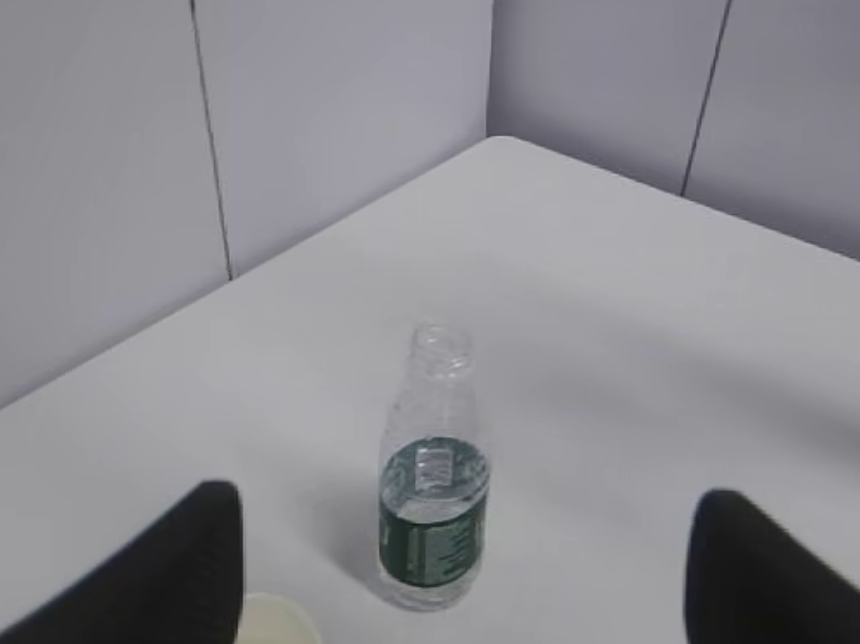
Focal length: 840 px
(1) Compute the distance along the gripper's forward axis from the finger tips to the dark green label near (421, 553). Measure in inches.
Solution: Approx. 10.4 in.
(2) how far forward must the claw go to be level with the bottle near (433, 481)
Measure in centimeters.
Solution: Approx. 26.9 cm.
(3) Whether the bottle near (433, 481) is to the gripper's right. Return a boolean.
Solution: False
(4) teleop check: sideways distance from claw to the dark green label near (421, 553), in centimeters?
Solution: Left 2.3 cm.
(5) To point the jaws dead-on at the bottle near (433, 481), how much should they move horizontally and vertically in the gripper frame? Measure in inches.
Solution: Left 0.7 in and down 6.7 in.
